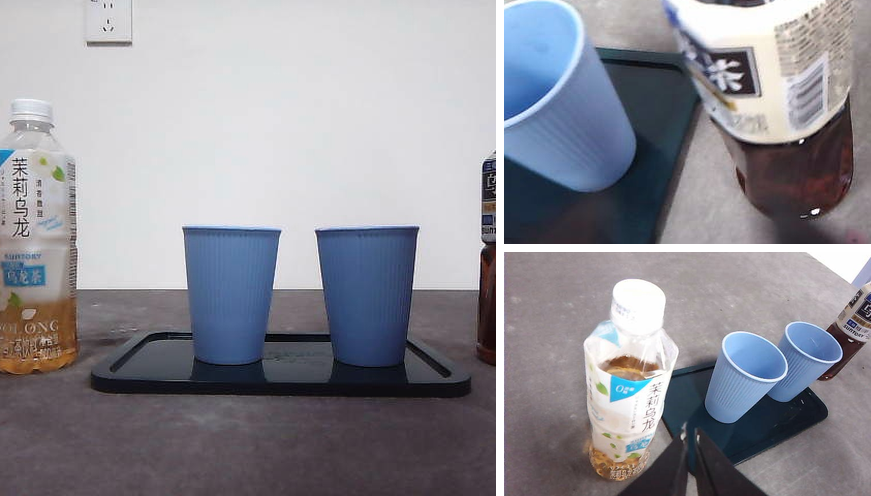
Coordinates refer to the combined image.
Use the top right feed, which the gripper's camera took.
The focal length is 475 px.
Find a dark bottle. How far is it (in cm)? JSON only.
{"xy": [773, 53], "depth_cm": 14.7}
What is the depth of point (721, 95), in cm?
16.9
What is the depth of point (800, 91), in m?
0.16
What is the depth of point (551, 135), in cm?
23.2
